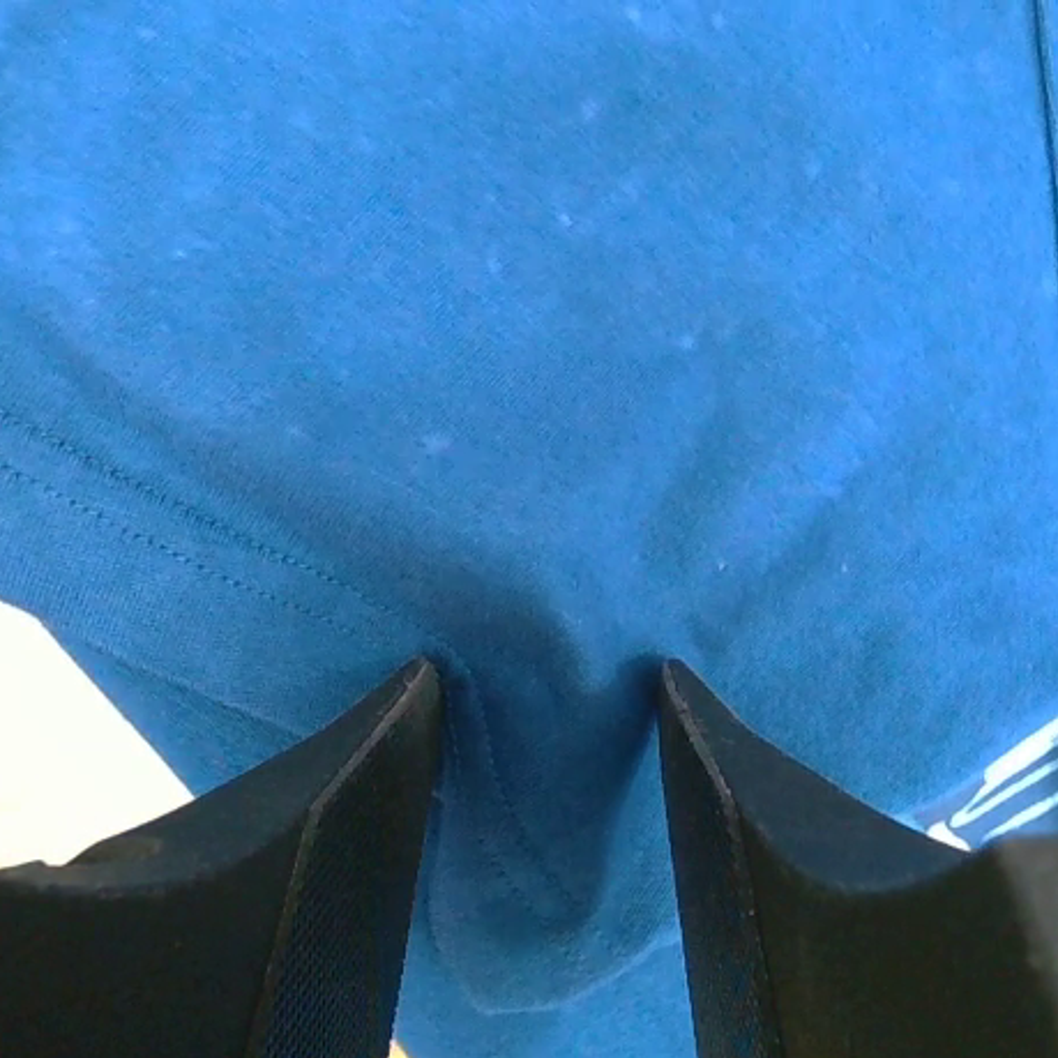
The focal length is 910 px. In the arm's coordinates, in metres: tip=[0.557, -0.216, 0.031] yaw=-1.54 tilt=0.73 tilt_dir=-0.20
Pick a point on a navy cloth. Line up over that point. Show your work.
Navy cloth: at (833, 356)
Going straight down, the gripper lands at: (541, 678)
Gap right in the image ≈ 0.050 m
Gap up in the image ≈ 0.052 m
Image right, in the arm's axes = (cos(yaw), sin(yaw)) = (cos(-1.54), sin(-1.54)) = (0.031, -1.000)
Image up, in the arm's axes = (-sin(yaw), cos(yaw)) = (1.000, 0.031)
Move = gap right · image right + gap up · image up = 0.050 · (0.031, -1.000) + 0.052 · (1.000, 0.031) = (0.054, -0.048) m
Goal = tip + move = (0.557, -0.216) + (0.054, -0.048) = (0.611, -0.264) m
Distance to move = √(0.054² + (-0.048)²) = 0.072 m
Lined up before moving (within 0.02 m)? 0.072 ≥ 0.02, so no
